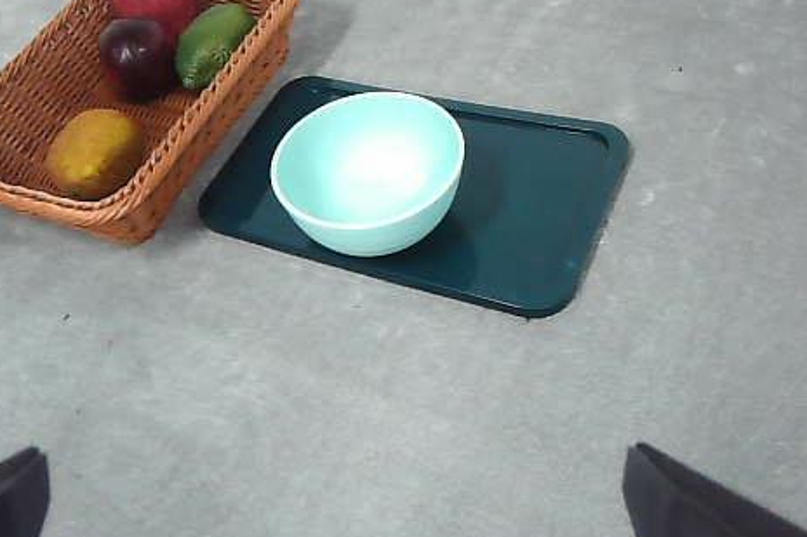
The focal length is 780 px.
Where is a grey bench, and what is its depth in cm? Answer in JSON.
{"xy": [340, 405], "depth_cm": 44.4}
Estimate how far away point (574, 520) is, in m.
0.38
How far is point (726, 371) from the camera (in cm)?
41.4
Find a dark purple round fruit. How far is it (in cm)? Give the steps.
Pixel: (134, 49)
Opposite edges: (111, 72), (169, 40)
Size in the image = √((169 − 111)² + (72 − 40)²) = 66 px
Real size ≈ 5.0 cm
Depth = focal length × real size / size in the image = 780 × 5.0 / 66 = 59.1 cm
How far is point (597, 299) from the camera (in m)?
0.46
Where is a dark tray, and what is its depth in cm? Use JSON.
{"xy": [531, 214], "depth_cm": 49.8}
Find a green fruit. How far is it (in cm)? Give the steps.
Pixel: (211, 42)
Opposite edges: (179, 78), (238, 5)
Size in the image = √((238 − 179)² + (78 − 5)²) = 94 px
Real size ≈ 7.4 cm
Depth = focal length × real size / size in the image = 780 × 7.4 / 94 = 61.4 cm
